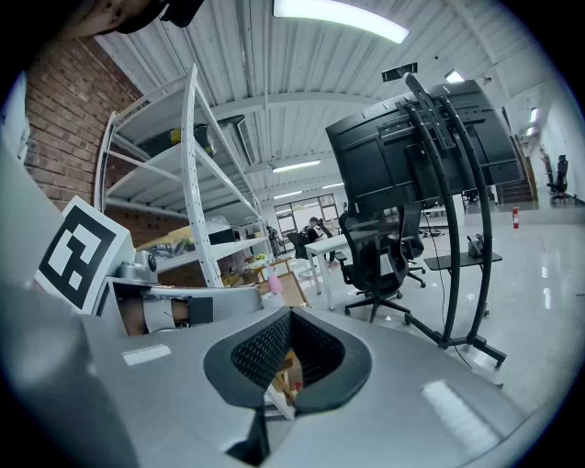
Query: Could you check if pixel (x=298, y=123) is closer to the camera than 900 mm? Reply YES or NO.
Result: NO
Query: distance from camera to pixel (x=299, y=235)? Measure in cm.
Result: 274.0 cm
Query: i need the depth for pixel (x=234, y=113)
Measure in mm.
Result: 1323 mm
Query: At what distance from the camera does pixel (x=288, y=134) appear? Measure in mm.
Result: 2337 mm
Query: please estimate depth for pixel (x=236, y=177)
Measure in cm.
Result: 154.4 cm
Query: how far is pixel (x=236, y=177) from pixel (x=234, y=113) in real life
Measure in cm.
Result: 84.1 cm
